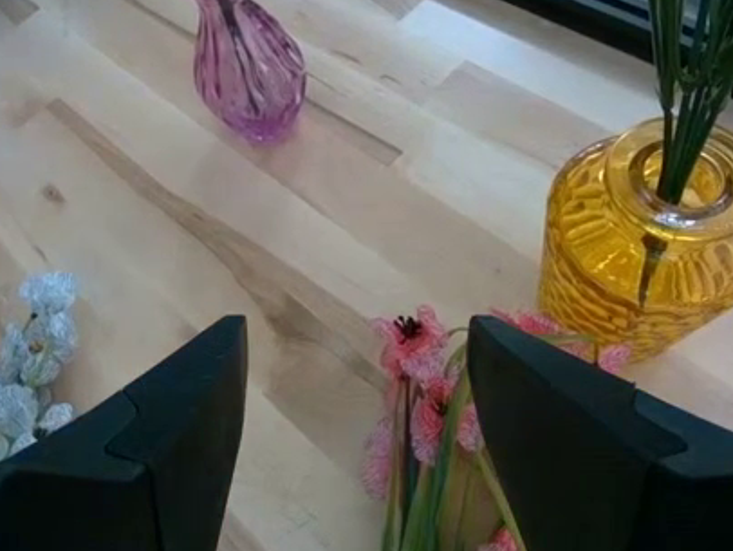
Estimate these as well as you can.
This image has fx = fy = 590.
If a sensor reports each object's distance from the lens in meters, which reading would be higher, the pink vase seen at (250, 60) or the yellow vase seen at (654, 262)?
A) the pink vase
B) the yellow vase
A
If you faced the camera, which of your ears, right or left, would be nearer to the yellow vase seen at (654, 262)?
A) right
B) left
B
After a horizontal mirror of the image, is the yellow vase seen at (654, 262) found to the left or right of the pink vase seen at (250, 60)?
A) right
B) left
B
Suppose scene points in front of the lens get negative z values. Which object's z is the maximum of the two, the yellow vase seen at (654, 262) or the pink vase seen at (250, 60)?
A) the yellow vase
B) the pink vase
A
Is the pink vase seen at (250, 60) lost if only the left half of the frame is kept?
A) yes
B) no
B
